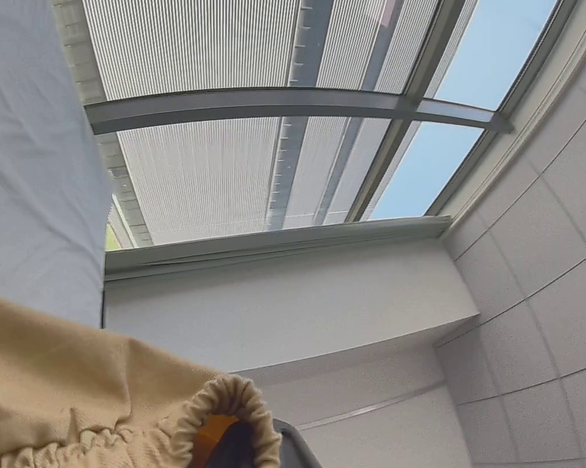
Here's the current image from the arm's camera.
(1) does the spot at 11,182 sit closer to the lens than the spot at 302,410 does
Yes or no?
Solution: yes
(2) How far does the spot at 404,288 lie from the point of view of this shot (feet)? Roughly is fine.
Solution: approx. 8 feet
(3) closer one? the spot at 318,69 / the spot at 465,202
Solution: the spot at 318,69
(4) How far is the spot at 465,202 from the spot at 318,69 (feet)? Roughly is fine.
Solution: approx. 6 feet
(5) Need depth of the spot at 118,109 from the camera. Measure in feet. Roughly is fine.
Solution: approx. 4 feet
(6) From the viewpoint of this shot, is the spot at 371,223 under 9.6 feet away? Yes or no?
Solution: yes
